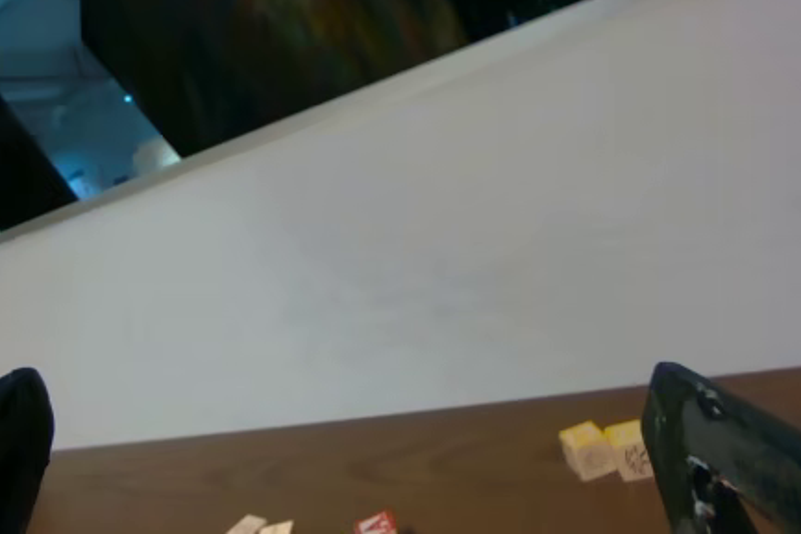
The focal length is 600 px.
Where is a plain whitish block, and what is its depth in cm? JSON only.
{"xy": [585, 444], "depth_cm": 46.9}
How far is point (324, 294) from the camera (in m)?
0.702
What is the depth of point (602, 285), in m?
0.566
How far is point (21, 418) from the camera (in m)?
0.087
